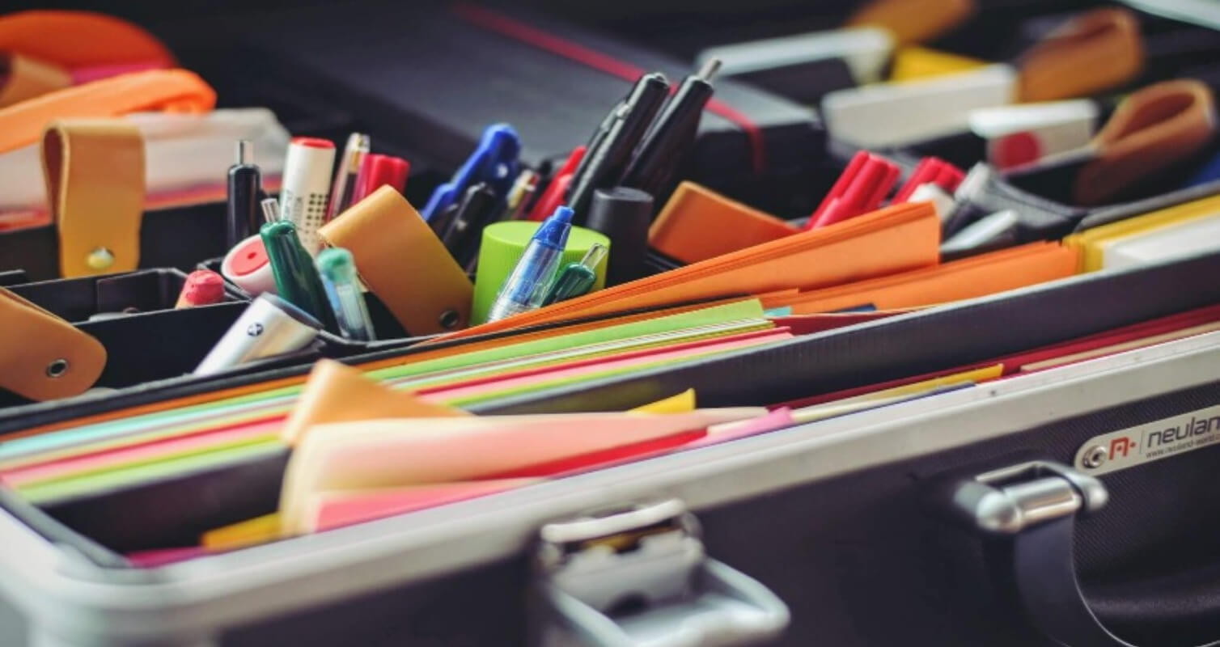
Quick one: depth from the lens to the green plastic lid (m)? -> 0.86 metres
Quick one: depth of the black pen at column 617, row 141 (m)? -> 0.91 metres
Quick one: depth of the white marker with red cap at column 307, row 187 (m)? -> 0.90 metres
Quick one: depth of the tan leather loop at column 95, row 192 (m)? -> 0.92 metres
